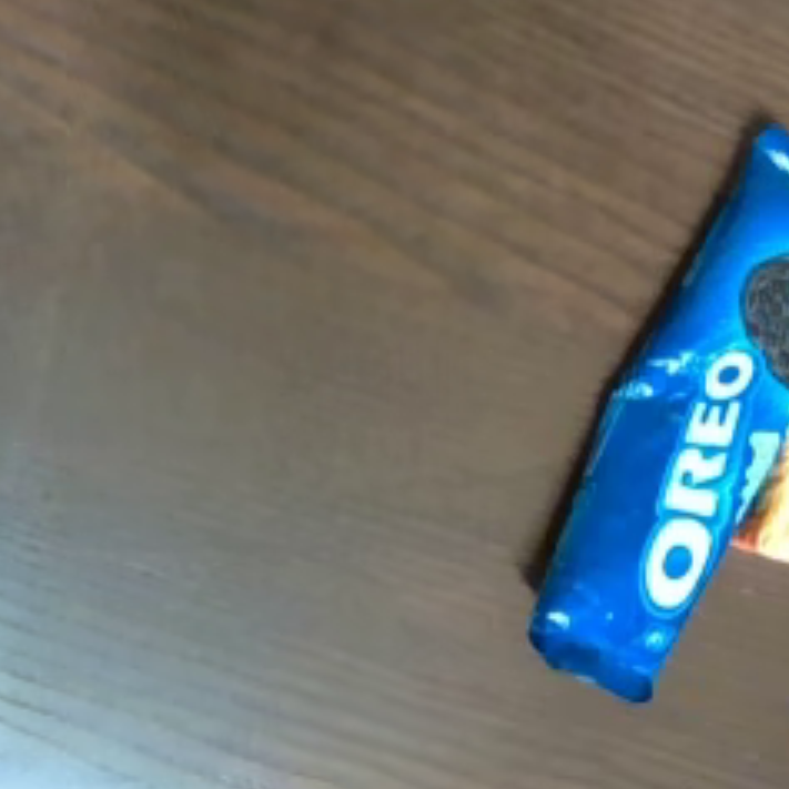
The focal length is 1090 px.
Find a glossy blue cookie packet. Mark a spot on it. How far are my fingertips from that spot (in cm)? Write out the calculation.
Where the fingertips would meet: at (277, 695), depth ≈ 9.5 cm
Glossy blue cookie packet: at (697, 414), depth ≈ 35.0 cm
Ahead = object depth - fingertip depth = 35.0 - 9.5 = 25.5 cm
Right of the fingertips ≈ 13.3 cm
Down from the fingertips ≈ -0.1 cm
Straight-line distance = √(ahead² + right² + down²) = √(25.5² + 13.3² + (-0.1)²) = 28.8 cm
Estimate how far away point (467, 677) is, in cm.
36.7
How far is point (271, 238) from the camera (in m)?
0.36
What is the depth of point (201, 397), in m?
0.35
